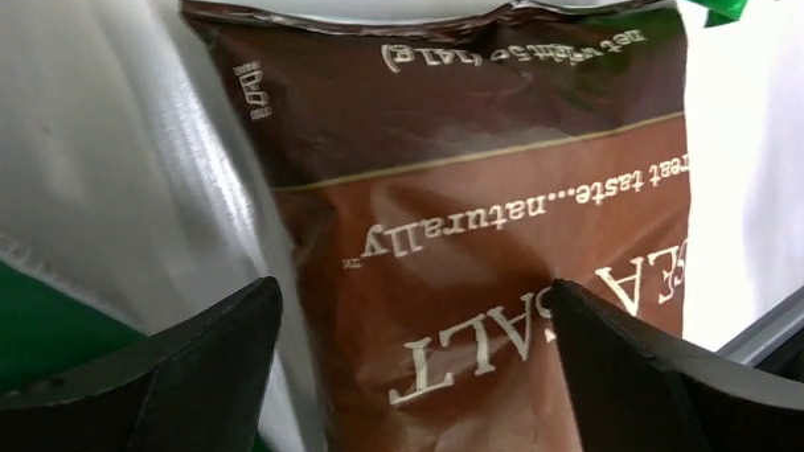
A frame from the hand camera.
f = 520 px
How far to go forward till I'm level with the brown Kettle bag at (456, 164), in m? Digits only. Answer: 0.013
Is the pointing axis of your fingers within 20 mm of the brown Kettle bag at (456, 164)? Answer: No.
